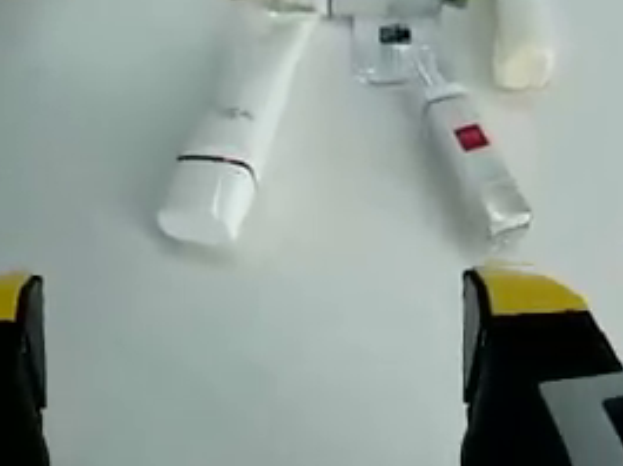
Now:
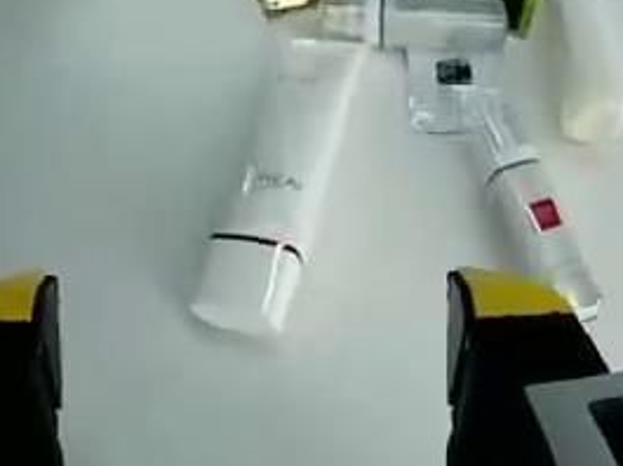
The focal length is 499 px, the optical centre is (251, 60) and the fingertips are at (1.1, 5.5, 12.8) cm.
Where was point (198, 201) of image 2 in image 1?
[165, 141]
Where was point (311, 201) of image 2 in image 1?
[263, 132]
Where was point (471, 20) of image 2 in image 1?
out of view
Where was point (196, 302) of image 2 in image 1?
[162, 211]
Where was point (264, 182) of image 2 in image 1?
[221, 115]
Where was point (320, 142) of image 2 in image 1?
[271, 86]
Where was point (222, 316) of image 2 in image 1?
[184, 228]
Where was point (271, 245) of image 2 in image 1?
[226, 162]
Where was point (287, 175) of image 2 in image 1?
[241, 109]
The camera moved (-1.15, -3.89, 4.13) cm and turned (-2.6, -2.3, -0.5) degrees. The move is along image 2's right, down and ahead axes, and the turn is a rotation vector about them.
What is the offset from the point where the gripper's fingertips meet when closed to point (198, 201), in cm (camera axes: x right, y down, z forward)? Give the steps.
Same point in image 1: (165, 141)
Lens distortion: small
With the camera's turn undone = (165, 141) rotated by (2.6, 2.3, 0.5) degrees = (185, 117)
Disparity in y = 117 - 201 = -84 px
Pixels from centre = 117 - 60 = 57 px
Depth = (focal length * move down - pixels from centre * move ahead) / disparity = (499 * (-3.89) - 57 * 4.13) / (-84) = (-1941.11 - 235.41) / (-84) = -2176.52 / (-84) = 25.9 cm
Right of the camera: about -2.8 cm
Down from the camera: about 7.6 cm
Offset = (right, down, depth) - fingertips = (-2.8, 7.6, 25.9) - (1.1, 5.5, 12.8) = (-3.9, 2.1, 13.1) cm
If I closed now, would that point be between the fingertips? no
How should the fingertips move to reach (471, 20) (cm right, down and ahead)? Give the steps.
Same point in image 1: out of view, so can't triangulate
Depth: about 28.6 cm
Right of the camera: about 13.6 cm
Down from the camera: about -2.5 cm
Offset = (right, down, depth) - fingertips = (13.6, -2.5, 28.6) - (1.1, 5.5, 12.8) = (12.5, -8.0, 15.8) cm
If I closed now, would that point be between the fingertips? no
